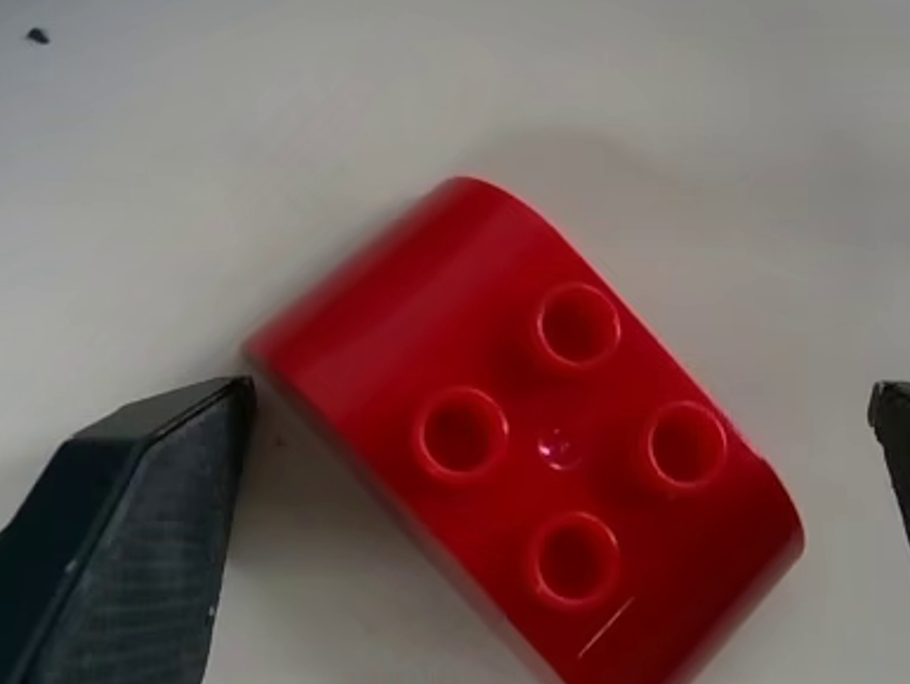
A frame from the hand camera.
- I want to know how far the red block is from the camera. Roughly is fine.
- About 92 millimeters.
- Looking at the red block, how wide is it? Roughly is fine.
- About 31 millimeters.
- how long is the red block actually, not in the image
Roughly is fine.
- About 54 millimeters.
